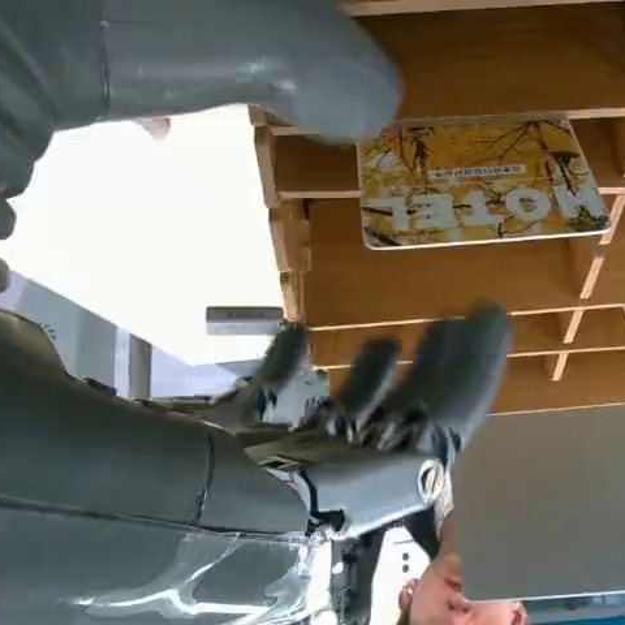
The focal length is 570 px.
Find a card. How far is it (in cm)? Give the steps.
Position in the image: (481, 182)
Edges: (360, 185), (591, 173)
Span in the image = sqrt((591 - 360)**2 + (185 - 173)**2) = 231 px
Physical span ~ 5.4 cm
Depth = focal length * physical span / span in the image = 570 * 5.4 / 231 = 13.3 cm
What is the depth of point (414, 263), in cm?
21.3
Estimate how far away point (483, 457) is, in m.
0.428
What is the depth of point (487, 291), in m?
0.206
